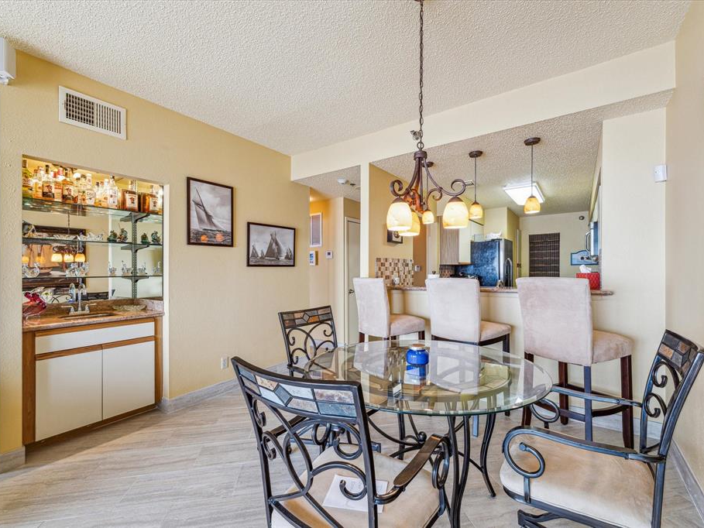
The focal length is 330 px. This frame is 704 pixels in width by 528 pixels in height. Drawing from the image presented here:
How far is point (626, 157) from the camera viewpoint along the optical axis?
252cm

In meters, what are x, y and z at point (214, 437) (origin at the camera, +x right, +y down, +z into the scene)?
(-1.03, 1.30, 2.46)

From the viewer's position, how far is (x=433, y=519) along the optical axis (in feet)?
3.58

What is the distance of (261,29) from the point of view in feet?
6.51

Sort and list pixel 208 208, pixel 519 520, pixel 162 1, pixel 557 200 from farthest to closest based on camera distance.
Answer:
pixel 557 200
pixel 208 208
pixel 162 1
pixel 519 520

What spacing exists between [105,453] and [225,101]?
2.81 m

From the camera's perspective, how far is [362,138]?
3597 mm

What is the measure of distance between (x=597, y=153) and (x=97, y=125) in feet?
14.8

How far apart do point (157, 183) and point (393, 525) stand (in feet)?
10.2

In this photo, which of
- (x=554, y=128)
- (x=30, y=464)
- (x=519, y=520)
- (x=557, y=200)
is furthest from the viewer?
(x=557, y=200)

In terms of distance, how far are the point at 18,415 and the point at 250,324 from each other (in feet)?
6.13

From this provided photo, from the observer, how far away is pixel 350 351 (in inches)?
87.5

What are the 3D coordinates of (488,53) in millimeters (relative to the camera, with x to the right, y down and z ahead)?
(916, -1414, 2223)

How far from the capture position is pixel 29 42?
2080 millimetres

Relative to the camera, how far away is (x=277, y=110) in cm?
298

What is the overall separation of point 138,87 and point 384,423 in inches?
131

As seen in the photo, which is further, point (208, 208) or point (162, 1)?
point (208, 208)

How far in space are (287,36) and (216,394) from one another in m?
3.12

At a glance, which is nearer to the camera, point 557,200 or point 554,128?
point 554,128

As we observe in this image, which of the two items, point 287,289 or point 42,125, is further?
point 287,289

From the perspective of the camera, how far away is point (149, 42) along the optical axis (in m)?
2.10

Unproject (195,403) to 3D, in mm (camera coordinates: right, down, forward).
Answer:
(-1462, 1306, 3067)

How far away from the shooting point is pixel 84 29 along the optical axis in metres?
1.98
